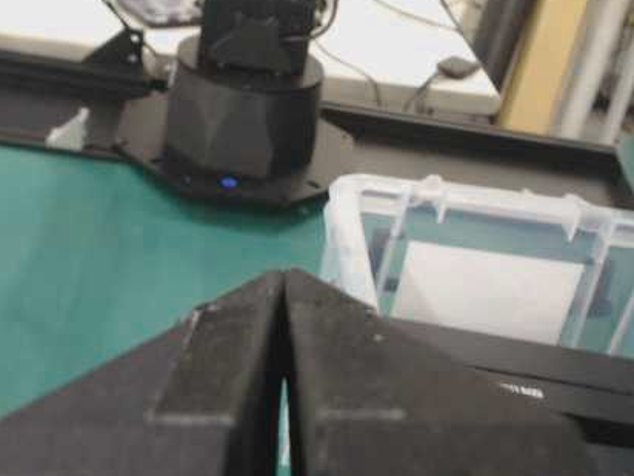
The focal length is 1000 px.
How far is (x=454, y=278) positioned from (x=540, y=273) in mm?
42

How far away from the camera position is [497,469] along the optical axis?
0.083 m

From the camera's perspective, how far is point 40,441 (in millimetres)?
87

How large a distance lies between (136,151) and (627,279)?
419mm

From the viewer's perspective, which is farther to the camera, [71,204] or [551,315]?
[71,204]

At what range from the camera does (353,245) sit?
0.407 meters

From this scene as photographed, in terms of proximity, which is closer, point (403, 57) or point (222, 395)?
point (222, 395)

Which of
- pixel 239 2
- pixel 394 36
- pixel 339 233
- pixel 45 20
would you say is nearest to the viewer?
pixel 339 233

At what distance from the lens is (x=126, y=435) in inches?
3.58

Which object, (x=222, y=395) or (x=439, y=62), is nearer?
(x=222, y=395)

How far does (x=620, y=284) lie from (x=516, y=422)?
1.419 feet

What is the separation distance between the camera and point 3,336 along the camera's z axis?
1.962 ft

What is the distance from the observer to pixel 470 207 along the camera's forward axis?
0.462m

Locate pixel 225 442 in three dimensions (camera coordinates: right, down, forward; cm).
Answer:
(-0.8, 1.8, 8.7)

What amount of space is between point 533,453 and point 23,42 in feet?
3.461

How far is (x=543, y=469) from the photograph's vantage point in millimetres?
83

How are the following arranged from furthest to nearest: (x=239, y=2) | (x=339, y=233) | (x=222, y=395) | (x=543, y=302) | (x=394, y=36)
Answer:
1. (x=394, y=36)
2. (x=239, y=2)
3. (x=543, y=302)
4. (x=339, y=233)
5. (x=222, y=395)

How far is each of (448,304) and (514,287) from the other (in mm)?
34

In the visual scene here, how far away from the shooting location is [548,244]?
48.3 centimetres

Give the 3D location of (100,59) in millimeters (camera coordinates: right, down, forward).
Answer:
(-200, -165, 924)

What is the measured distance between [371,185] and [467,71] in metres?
0.779

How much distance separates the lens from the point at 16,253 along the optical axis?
0.678 meters

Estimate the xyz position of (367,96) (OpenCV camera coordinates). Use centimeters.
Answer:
(5.6, -16.0, 113.9)
